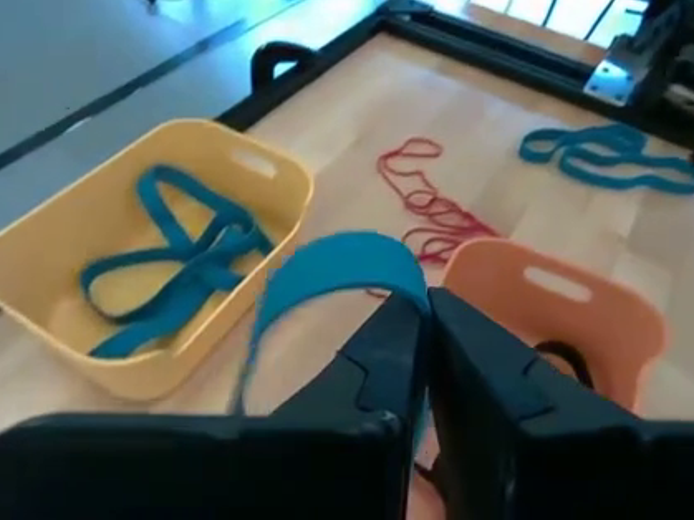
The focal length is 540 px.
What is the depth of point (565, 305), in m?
0.380
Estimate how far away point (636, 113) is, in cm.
61.2
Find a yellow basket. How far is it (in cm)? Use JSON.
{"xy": [90, 224], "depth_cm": 39.1}
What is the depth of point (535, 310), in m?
0.391
